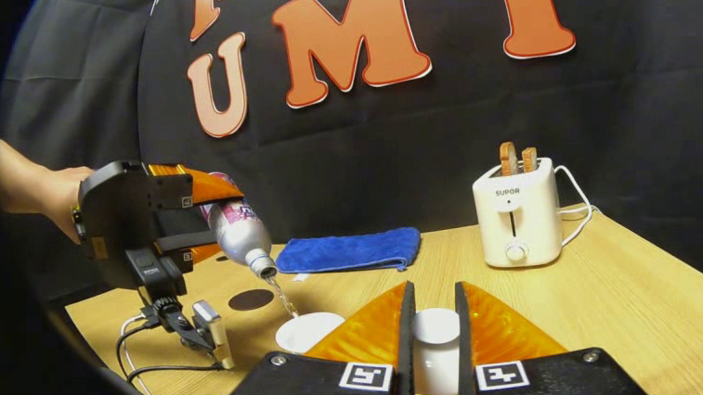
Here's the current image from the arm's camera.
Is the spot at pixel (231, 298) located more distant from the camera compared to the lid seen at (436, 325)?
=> Yes
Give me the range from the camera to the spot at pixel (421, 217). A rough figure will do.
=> 0.65 m.
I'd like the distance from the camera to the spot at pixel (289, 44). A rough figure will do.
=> That's 0.63 m.
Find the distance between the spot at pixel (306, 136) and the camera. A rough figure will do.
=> 0.69 m, roughly.
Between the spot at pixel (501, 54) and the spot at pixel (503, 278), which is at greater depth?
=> That's the spot at pixel (501, 54).
